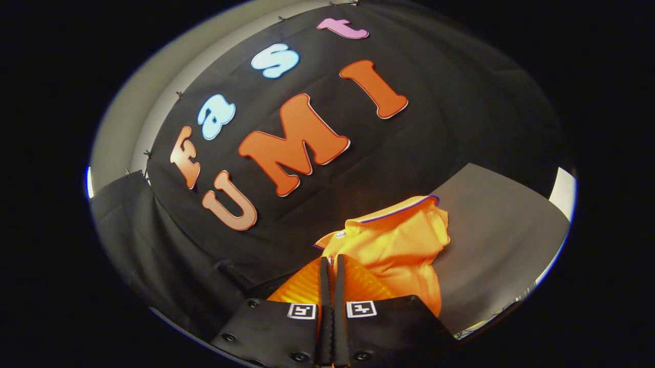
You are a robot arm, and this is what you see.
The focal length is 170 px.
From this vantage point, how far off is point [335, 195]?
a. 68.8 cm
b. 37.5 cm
a. 68.8 cm
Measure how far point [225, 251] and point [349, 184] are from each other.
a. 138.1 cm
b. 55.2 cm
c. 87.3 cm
c. 87.3 cm
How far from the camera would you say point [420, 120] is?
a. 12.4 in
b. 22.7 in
b. 22.7 in
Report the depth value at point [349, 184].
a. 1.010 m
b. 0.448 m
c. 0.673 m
c. 0.673 m
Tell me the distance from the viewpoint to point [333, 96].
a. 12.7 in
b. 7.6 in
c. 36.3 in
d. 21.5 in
d. 21.5 in
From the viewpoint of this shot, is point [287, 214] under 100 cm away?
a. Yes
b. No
a. Yes
